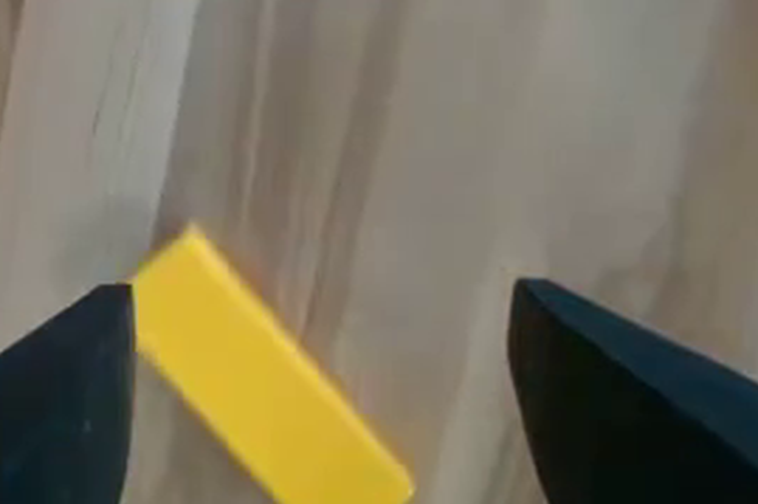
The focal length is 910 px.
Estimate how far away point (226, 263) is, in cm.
24.1
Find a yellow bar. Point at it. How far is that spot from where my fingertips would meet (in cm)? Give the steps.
Where the fingertips would meet: pixel (333, 319), depth ≈ 10.9 cm
Yellow bar: pixel (271, 392), depth ≈ 23.3 cm
Ahead = object depth - fingertip depth = 23.3 - 10.9 = 12.4 cm
Right of the fingertips ≈ -0.4 cm
Down from the fingertips ≈ 4.0 cm
Straight-line distance = √(ahead² + right² + down²) = √(12.4² + (-0.4)² + 4.0²) = 13.0 cm
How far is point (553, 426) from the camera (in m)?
0.093
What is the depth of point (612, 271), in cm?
24.1
